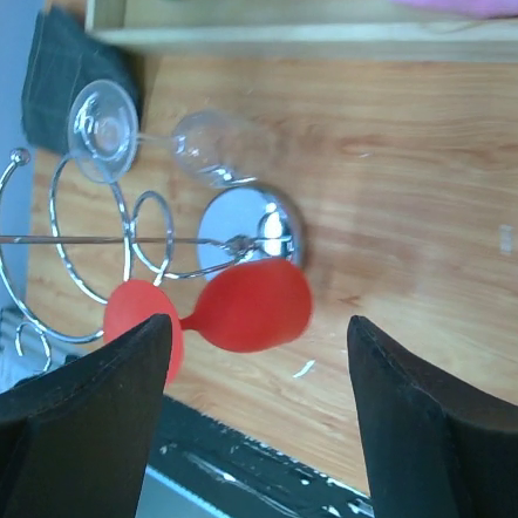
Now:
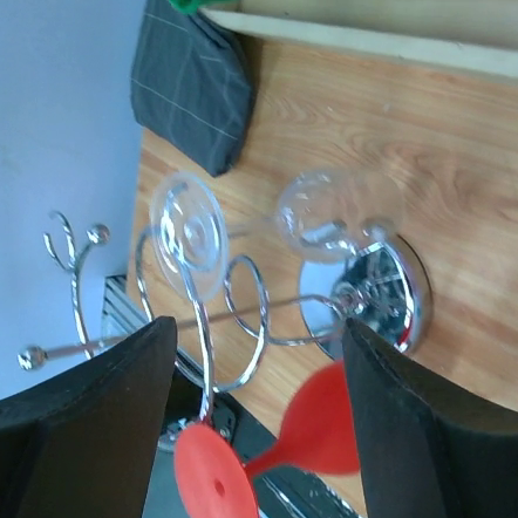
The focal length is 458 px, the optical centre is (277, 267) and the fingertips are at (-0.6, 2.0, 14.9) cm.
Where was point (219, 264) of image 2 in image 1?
[126, 156]
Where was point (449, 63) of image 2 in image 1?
[286, 39]
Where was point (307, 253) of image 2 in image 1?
[201, 180]
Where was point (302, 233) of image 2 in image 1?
[195, 159]
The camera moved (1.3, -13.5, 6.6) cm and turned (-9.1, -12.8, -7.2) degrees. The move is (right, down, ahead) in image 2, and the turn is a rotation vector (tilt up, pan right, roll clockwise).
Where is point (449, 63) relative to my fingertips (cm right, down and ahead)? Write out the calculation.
Match in image 1: (286, 39)
Lens distortion: small
Without the rotation = (286, 39) rotated by (9.1, 12.8, 7.2) degrees = (435, -62)
Shift in y = -62 - 63 = -125 px
Pixels from centre = -62 - 267 = -329 px
Depth = (focal length * move down - pixels from centre * move ahead) / shift = (458 * (-13.5) - (-329) * 6.6) / (-125) = (-6183 - (-2171.4)) / (-125) = -4011.6 / (-125) = 32.1 cm
Right of the camera: about 12.2 cm
Down from the camera: about -14.5 cm
Offset = (right, down, depth) - fingertips = (12.2, -14.5, 32.1) - (-0.6, 2.0, 14.9) = (12.8, -16.5, 17.2) cm
Would the fingertips close on that exact spot? no
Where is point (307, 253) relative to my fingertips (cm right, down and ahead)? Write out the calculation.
Match in image 1: (201, 180)
Lens distortion: small
Without the rotation = (201, 180) rotated by (9.1, 12.8, 7.2) degrees = (320, 100)
Shift in y = 100 - 253 = -153 px
Pixels from centre = 100 - 267 = -167 px
Depth = (focal length * move down - pixels from centre * move ahead) / shift = (458 * (-13.5) - (-167) * 6.6) / (-153) = (-6183 - (-1102.2)) / (-153) = -5080.8 / (-153) = 33.2 cm
Right of the camera = (x - centre x) * depth / focal length = (307 - 277) * 33.2 / 458 = 2.2 cm
Down from the camera = (y - centre y) * depth / focal length = (253 - 267) * 33.2 / 458 = -1.0 cm
Offset = (right, down, depth) - fingertips = (2.2, -1.0, 33.2) - (-0.6, 2.0, 14.9) = (2.8, -3.0, 18.3) cm
Would the fingertips close on that exact spot? no
